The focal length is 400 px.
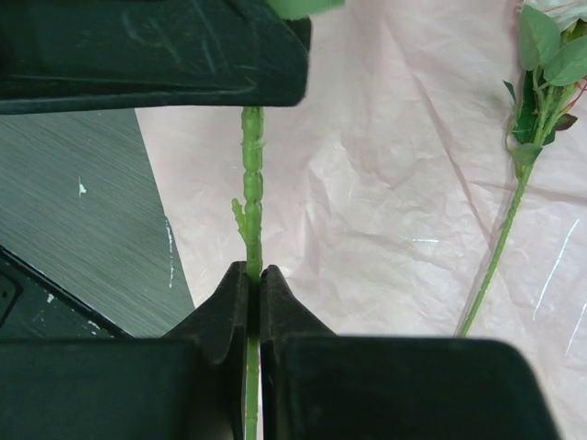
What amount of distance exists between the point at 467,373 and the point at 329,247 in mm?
340

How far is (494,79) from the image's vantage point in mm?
374

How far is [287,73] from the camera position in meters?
0.090

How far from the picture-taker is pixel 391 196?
371 millimetres

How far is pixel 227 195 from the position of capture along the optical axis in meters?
0.387

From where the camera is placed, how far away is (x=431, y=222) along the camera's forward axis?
1.203 ft

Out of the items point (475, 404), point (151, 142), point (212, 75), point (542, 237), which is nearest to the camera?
point (475, 404)

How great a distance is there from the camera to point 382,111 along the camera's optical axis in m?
0.379

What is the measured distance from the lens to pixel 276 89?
0.091 metres

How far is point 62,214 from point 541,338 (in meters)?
0.471

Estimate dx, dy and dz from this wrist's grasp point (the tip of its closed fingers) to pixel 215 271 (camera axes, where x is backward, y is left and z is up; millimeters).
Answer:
(-233, 61, -31)

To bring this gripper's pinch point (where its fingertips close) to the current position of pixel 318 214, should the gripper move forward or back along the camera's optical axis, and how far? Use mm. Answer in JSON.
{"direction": "forward", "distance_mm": 227}

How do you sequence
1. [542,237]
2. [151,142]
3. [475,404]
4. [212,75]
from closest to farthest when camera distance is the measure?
1. [475,404]
2. [212,75]
3. [542,237]
4. [151,142]

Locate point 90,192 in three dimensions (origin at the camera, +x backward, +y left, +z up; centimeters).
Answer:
(-40.2, 21.5, 2.9)

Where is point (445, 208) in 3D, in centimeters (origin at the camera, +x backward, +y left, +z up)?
(-36.6, -13.5, 1.0)

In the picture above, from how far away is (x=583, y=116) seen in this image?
364 mm

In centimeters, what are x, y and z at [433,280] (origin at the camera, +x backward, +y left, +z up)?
(-36.3, -12.4, -5.4)

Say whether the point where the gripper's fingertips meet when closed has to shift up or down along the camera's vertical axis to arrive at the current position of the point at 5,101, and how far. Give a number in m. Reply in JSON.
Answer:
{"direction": "up", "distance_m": 0.046}

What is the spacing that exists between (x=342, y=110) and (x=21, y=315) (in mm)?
391

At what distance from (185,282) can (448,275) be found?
24.4cm

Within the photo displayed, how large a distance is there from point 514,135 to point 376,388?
15.48 inches

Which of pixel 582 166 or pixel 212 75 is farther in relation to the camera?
pixel 582 166

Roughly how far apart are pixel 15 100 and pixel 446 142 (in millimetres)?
355

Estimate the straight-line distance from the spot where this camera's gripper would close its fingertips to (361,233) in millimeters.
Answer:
236

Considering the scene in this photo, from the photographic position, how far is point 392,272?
36.7 cm

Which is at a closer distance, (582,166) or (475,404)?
(475,404)
